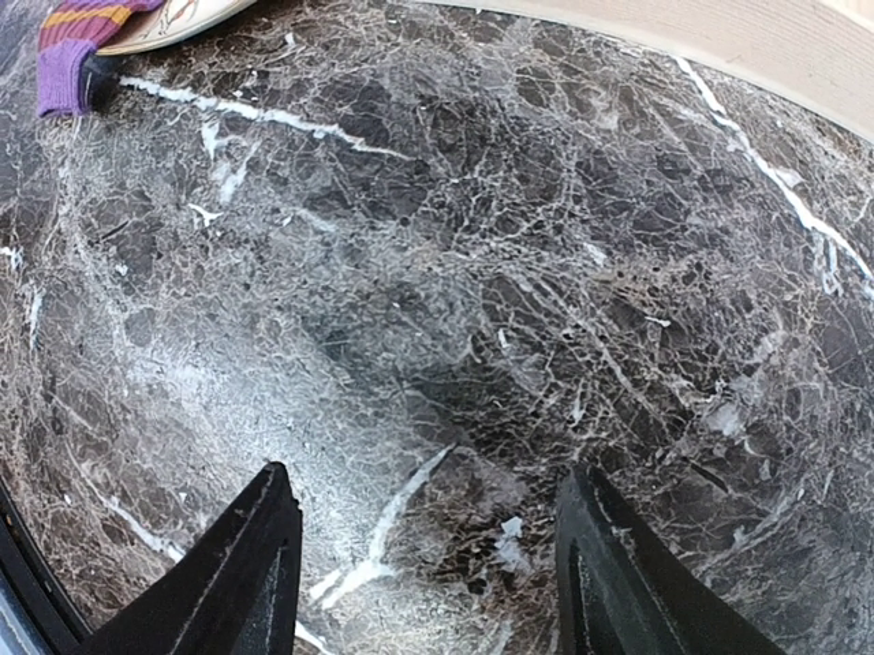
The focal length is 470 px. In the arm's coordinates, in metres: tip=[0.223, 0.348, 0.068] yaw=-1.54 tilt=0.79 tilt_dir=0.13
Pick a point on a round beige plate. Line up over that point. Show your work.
Round beige plate: at (159, 27)
Where the gripper would land: (449, 462)
Error right in the image ≈ -0.140 m
Error up in the image ≈ 0.194 m
Image right, in the arm's axes = (cos(yaw), sin(yaw)) = (cos(-1.54), sin(-1.54)) = (0.031, -1.000)
Image up, in the arm's axes = (-sin(yaw), cos(yaw)) = (1.000, 0.031)
Move = error right × image right + error up × image up = -0.140 × (0.031, -1.000) + 0.194 × (1.000, 0.031) = (0.190, 0.146) m
New position = tip + move = (0.223, 0.348) + (0.190, 0.146) = (0.413, 0.494) m
Distance to move = √(0.190² + 0.146²) = 0.240 m
Lined up to begin with (within 0.02 m)? 0.240 ≥ 0.02, so no
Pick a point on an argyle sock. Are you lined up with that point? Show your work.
Argyle sock: at (79, 26)
Where the gripper would land: (449, 462)
Error right in the image ≈ -0.183 m
Error up in the image ≈ 0.198 m
Image right, in the arm's axes = (cos(yaw), sin(yaw)) = (cos(-1.54), sin(-1.54)) = (0.031, -1.000)
Image up, in the arm's axes = (-sin(yaw), cos(yaw)) = (1.000, 0.031)
Move = error right × image right + error up × image up = -0.183 × (0.031, -1.000) + 0.198 × (1.000, 0.031) = (0.192, 0.189) m
New position = tip + move = (0.223, 0.348) + (0.192, 0.189) = (0.415, 0.537) m
Distance to move = √(0.192² + 0.189²) = 0.269 m
Lined up (within 0.02 m)? 0.269 ≥ 0.02, so no
